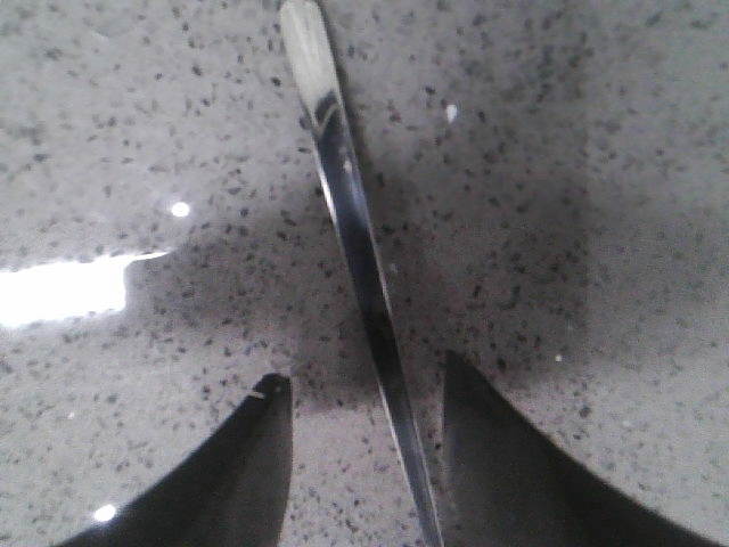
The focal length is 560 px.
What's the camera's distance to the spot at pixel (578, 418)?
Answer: That's 0.148 m.
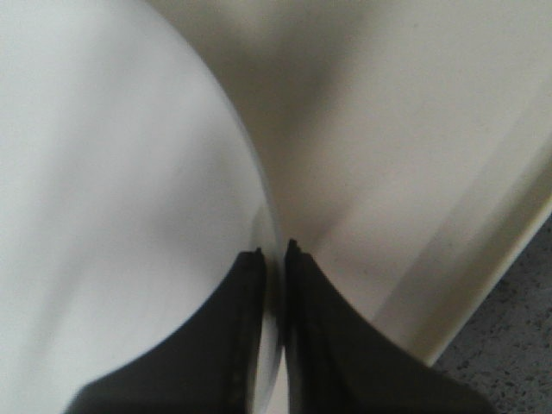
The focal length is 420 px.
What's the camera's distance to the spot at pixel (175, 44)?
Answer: That's 0.139 m.
